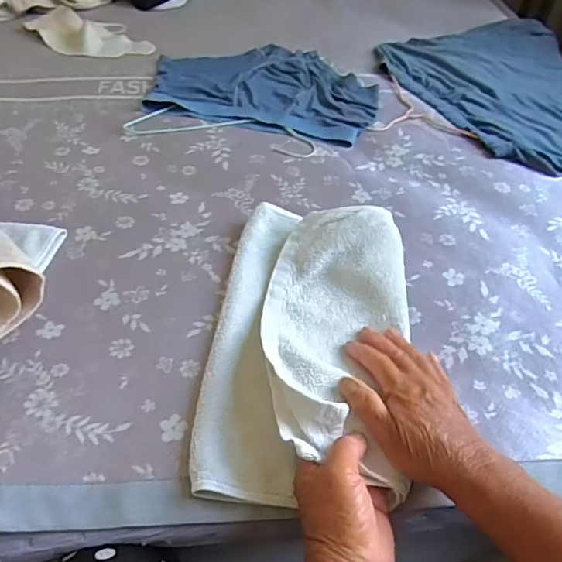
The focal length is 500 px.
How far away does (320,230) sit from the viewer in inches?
21.09

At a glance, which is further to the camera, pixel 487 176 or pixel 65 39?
pixel 65 39

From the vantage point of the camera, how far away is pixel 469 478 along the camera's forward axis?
34.8cm

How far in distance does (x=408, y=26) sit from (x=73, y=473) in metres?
0.983

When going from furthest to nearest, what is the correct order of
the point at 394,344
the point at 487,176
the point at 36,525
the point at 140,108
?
the point at 140,108 > the point at 487,176 > the point at 394,344 > the point at 36,525

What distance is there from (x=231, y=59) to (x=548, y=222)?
569 millimetres

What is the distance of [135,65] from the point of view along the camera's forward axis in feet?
2.789

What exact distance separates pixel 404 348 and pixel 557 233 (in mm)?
296

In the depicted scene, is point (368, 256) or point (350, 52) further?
point (350, 52)

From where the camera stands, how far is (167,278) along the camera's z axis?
531 millimetres

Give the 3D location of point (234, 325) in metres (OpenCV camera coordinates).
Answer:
(-0.045, 0.043, 0.481)

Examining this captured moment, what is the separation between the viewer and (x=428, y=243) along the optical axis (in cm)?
58.9

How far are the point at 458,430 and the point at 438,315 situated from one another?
0.165 m

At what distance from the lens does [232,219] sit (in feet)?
1.983

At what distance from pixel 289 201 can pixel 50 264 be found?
28.5cm

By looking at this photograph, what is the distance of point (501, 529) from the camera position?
328mm

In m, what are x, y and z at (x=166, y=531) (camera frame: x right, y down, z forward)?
(-0.090, 0.197, 0.394)

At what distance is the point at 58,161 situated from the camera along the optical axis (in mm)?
662

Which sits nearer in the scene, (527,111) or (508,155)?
(508,155)

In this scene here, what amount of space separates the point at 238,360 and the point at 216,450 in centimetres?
8.3

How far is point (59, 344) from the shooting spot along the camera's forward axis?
0.474 metres

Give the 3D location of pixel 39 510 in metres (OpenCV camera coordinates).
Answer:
(-0.184, 0.176, 0.383)

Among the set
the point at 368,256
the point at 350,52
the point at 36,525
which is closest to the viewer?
the point at 36,525
